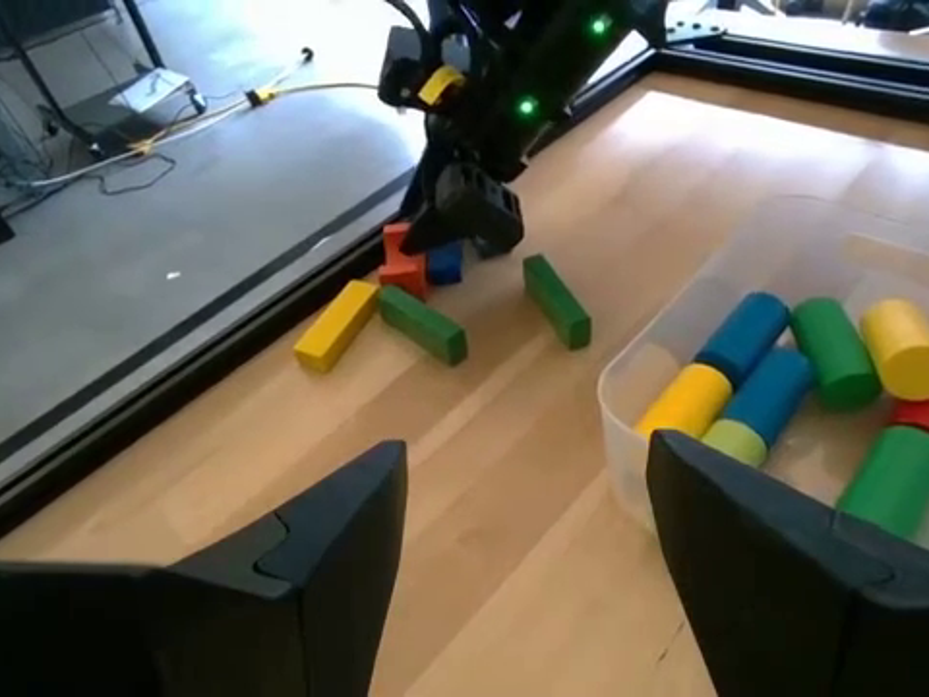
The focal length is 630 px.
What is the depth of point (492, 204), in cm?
36.5
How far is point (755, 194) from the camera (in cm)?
49.3
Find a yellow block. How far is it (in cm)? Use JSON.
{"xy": [322, 345], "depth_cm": 41.9}
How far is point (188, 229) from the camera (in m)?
2.28
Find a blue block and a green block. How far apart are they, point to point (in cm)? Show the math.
Blue block: at (744, 337), depth ≈ 34.8 cm
Green block: at (550, 293), depth ≈ 41.5 cm
Offset across the image ≈ 10.2 cm
Depth offset = 41.5 − 34.8 = 6.7 cm
Straight-line distance = √(offset across the image² + depth offset²) = √(10.2² + 6.7²) = 12.2 cm
